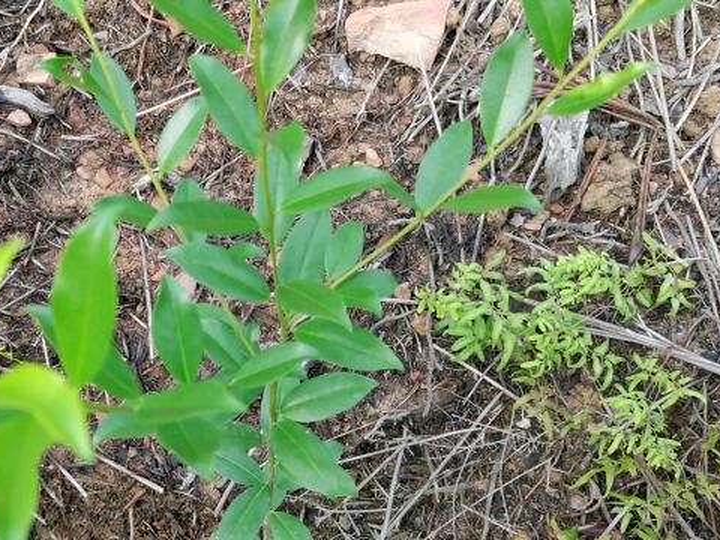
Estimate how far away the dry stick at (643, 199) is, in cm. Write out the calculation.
Endpoints: (651, 135), (633, 263)
Actual size ≈ 8.1 cm
Apparent size = √((651 − 633)² + (263 − 135)²) = 129 px
Focal length ≈ 950 px
Depth = focal length × actual size / apparent size = 950 × 8.1 / 129 = 59.7 cm
